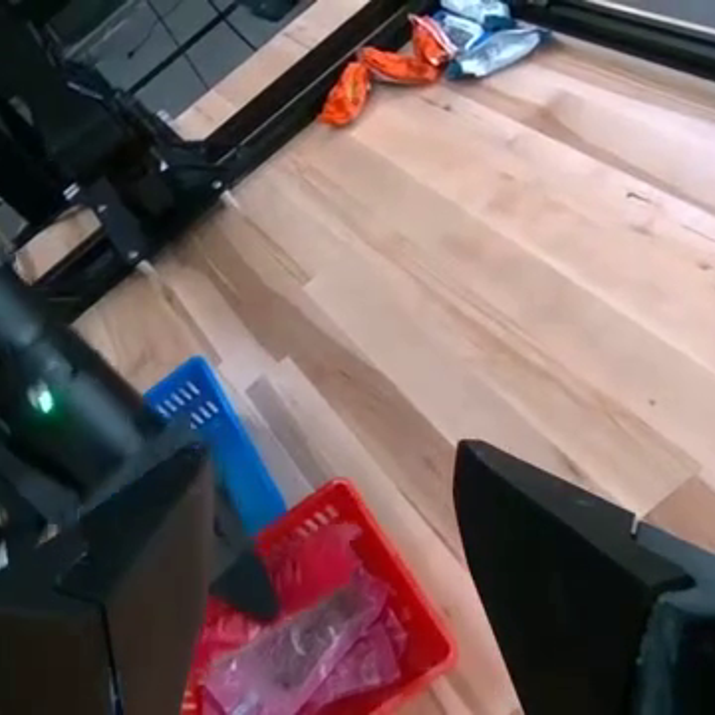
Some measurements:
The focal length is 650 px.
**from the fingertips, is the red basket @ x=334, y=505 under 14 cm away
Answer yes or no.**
No

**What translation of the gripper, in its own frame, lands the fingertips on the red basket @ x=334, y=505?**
Right: 1.9 cm; down: 15.2 cm; forward: 22.1 cm

